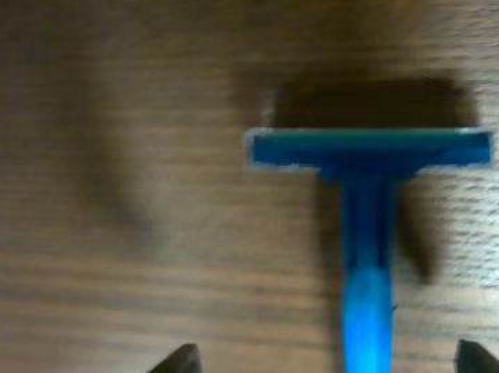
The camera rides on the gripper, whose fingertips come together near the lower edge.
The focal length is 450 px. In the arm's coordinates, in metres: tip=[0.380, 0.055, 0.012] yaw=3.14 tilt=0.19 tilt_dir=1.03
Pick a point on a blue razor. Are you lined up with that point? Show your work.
Blue razor: at (364, 159)
Going straight down, the gripper lands at: (327, 290)
Offset right in the image ≈ 0.008 m
Offset up in the image ≈ 0.045 m
Image right, in the arm's axes = (cos(yaw), sin(yaw)) = (cos(3.14), sin(3.14)) = (-1.000, 0.002)
Image up, in the arm's axes = (-sin(yaw), cos(yaw)) = (-0.002, -1.000)
Move = offset right × image right + offset up × image up = 0.008 × (-1.000, 0.002) + 0.045 × (-0.002, -1.000) = (-0.008, -0.045) m
New position = tip + move = (0.380, 0.055) + (-0.008, -0.045) = (0.372, 0.010) m
Distance to move = √((-0.008)² + (-0.045)²) = 0.046 m
Lined up (within 0.02 m)? 0.046 ≥ 0.02, so no
